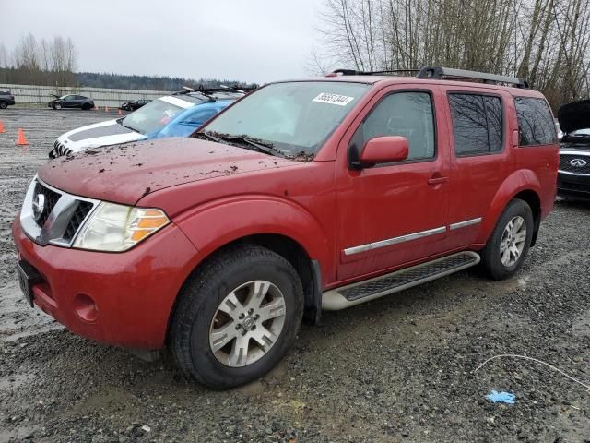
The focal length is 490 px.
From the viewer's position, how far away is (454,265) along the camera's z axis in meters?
4.13

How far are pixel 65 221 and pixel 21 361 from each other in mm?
1122

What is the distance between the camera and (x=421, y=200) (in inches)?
143

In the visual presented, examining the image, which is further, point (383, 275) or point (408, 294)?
point (408, 294)

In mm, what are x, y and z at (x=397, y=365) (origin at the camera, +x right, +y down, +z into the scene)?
(673, 938, 3195)

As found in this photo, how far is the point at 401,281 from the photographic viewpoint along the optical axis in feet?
12.0

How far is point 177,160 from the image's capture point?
115 inches

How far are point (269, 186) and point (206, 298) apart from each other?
0.72 m

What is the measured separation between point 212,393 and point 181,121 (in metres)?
5.33

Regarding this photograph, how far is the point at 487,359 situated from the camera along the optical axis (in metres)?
3.31

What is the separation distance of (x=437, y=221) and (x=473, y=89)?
4.22ft

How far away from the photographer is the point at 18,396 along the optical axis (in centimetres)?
269

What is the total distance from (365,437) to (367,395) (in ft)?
1.21

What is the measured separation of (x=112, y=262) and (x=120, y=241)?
112 millimetres

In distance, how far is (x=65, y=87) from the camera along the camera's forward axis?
2441 inches

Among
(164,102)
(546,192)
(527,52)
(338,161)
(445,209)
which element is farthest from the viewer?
(527,52)

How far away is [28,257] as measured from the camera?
265 cm

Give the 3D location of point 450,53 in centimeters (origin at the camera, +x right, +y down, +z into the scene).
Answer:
(631, -679, 1983)

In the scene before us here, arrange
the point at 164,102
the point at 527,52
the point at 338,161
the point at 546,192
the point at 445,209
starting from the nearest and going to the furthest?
the point at 338,161
the point at 445,209
the point at 546,192
the point at 164,102
the point at 527,52

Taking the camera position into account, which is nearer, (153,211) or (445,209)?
(153,211)

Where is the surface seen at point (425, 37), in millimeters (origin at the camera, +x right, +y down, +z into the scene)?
(5464, -7703, 20453)

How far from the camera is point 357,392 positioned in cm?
288

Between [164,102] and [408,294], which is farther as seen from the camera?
[164,102]
